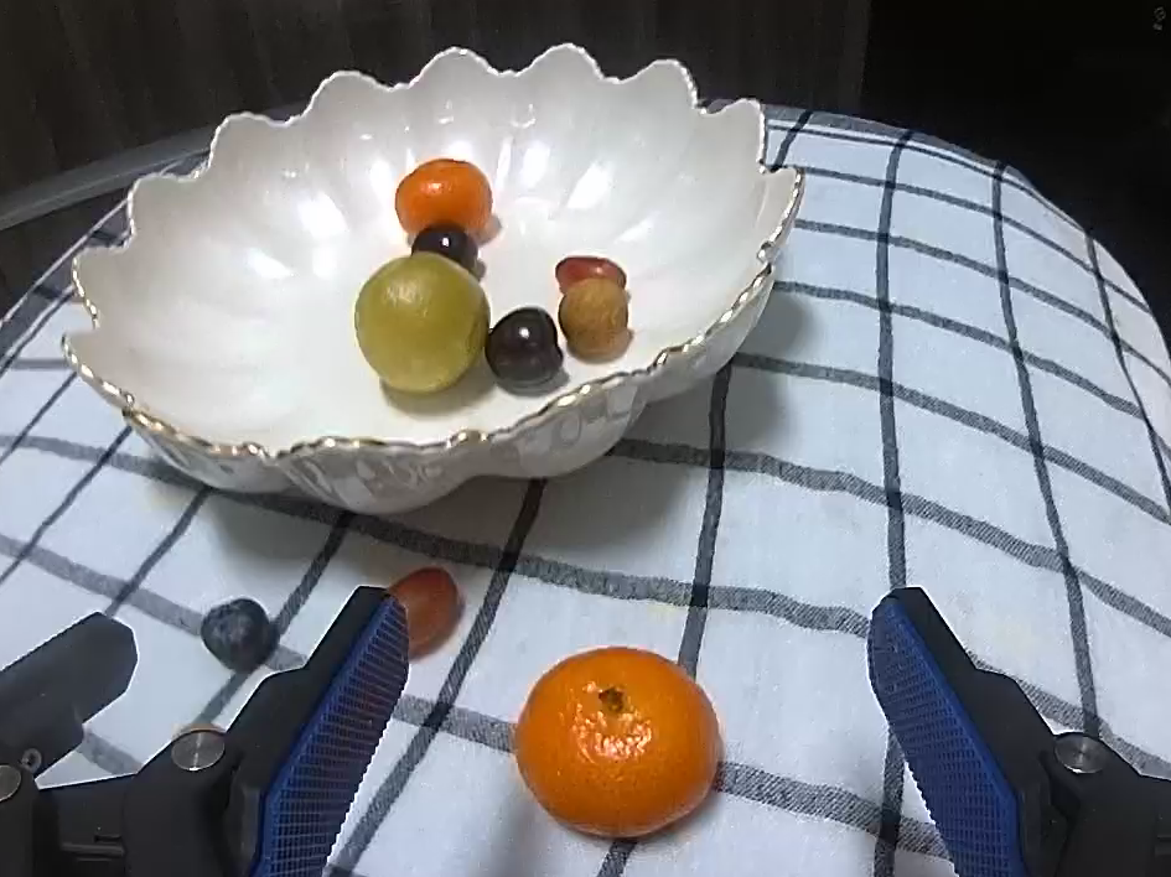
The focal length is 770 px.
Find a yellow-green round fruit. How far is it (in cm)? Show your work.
Pixel: (424, 314)
Endpoints: (374, 368), (468, 274)
Apparent size = sqrt((468 - 374)^2 + (368 - 274)^2) = 133 px
Actual size ≈ 4.5 cm
Distance from the camera = focal length * actual size / apparent size = 770 * 4.5 / 133 = 26.1 cm
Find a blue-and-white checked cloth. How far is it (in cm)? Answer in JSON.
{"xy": [947, 403], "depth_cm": 26.3}
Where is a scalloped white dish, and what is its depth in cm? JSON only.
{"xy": [217, 342], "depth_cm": 28.4}
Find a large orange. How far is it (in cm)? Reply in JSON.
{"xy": [616, 733], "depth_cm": 14.9}
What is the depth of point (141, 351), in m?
0.243
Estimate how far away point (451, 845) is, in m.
0.157
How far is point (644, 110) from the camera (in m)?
0.343
